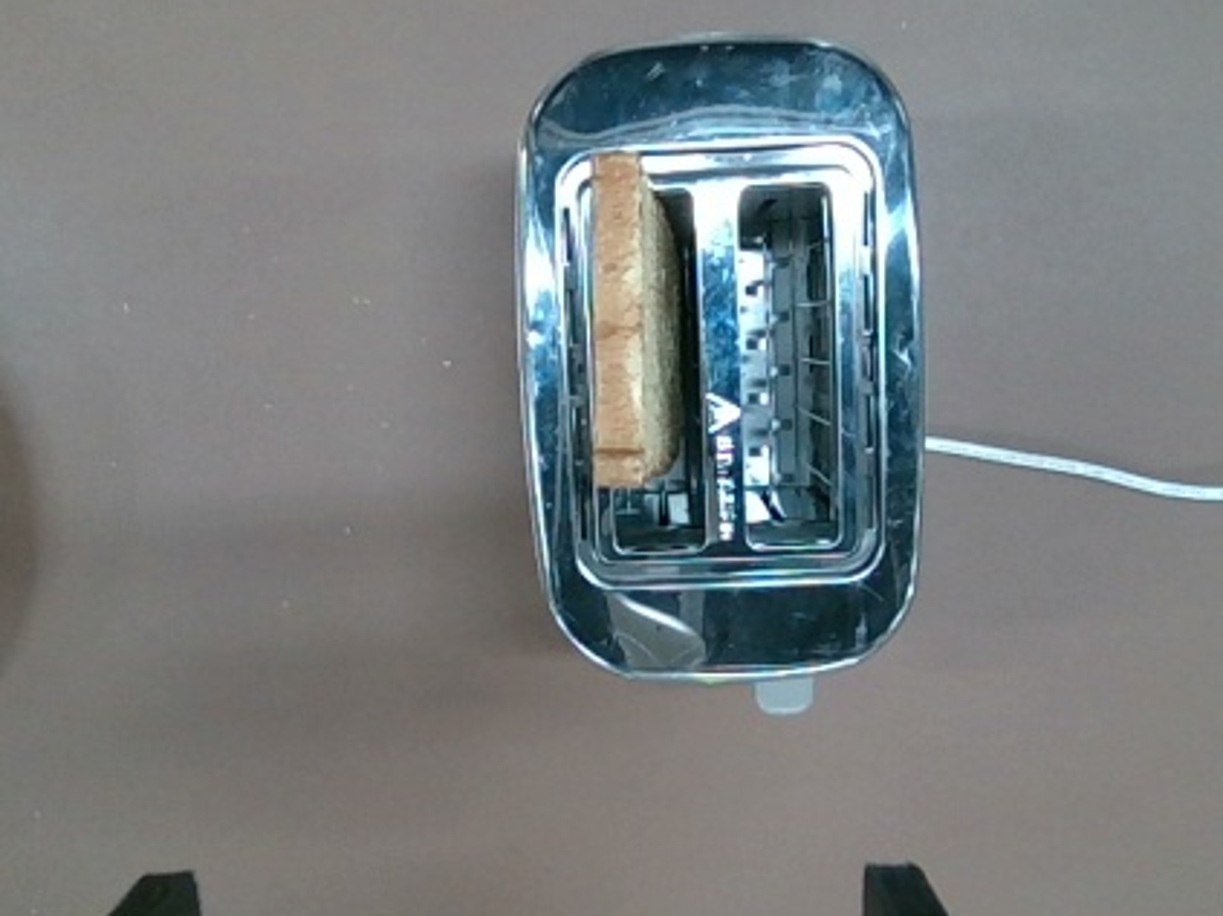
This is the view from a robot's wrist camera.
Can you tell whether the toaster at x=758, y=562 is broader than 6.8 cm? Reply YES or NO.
YES

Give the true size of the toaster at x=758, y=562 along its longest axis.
About 25 cm

